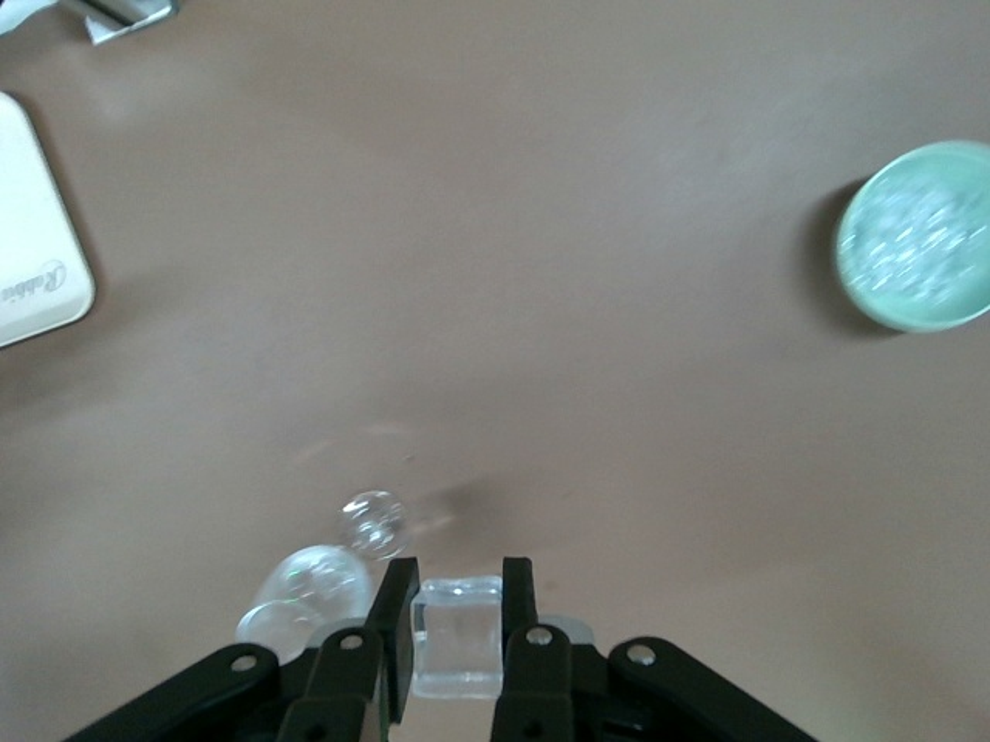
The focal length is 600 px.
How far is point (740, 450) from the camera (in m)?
0.536
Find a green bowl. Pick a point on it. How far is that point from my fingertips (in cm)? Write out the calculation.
Where the fingertips would meet: at (459, 591), depth ≈ 16.4 cm
Green bowl: at (913, 240), depth ≈ 46.8 cm
Forward = object depth - fingertip depth = 46.8 - 16.4 = 30.4 cm
Right of the fingertips ≈ 33.8 cm
Down from the fingertips ≈ -16.5 cm
Total distance = √(forward² + right² + down²) = √(30.4² + 33.8² + (-16.5)²) = 48.4 cm
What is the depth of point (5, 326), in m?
0.588
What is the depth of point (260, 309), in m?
0.563
